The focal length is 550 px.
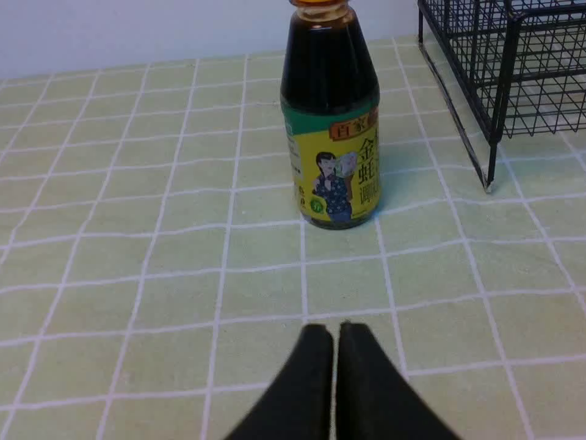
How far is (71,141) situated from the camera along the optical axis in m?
0.464

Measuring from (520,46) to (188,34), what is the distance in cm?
31.3

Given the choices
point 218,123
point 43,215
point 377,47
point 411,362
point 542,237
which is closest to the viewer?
point 411,362

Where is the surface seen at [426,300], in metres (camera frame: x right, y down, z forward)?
(0.073, 0.044, 0.295)

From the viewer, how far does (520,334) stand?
271mm

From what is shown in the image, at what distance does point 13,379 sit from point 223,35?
0.374 meters

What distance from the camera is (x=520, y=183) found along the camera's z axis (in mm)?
358

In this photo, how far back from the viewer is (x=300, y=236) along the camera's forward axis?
345 mm

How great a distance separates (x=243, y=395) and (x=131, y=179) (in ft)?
0.686

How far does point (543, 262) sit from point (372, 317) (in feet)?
0.340

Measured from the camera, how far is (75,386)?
282mm

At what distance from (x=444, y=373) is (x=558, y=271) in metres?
0.095

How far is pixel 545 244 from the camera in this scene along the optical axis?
0.315 metres

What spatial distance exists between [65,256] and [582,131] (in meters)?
0.366

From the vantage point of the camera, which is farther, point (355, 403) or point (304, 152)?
point (304, 152)

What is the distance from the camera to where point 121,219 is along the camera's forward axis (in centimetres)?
37.9

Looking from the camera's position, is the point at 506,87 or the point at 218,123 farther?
the point at 218,123

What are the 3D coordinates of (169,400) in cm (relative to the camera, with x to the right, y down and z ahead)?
(-5.9, 8.7, 26.9)

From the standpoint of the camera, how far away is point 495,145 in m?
0.331

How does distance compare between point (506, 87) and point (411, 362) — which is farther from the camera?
point (506, 87)

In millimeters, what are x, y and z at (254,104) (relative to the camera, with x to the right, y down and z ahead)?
(-33, -99, 479)

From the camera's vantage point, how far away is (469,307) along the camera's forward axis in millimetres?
287

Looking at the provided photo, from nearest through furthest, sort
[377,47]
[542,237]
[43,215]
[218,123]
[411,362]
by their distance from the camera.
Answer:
[411,362] → [542,237] → [43,215] → [218,123] → [377,47]
